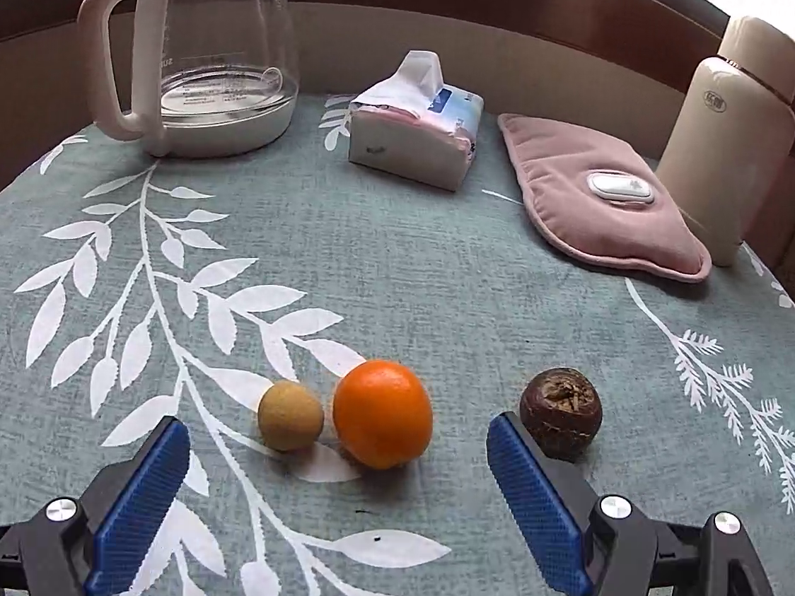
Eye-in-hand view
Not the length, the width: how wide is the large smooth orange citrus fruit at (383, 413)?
1.4 inches.

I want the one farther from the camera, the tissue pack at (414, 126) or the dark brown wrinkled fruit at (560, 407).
The tissue pack.

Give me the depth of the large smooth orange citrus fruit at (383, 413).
5.8 inches.

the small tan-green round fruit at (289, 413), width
1.0 inches.

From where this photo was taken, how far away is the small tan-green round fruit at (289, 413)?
6.1 inches.

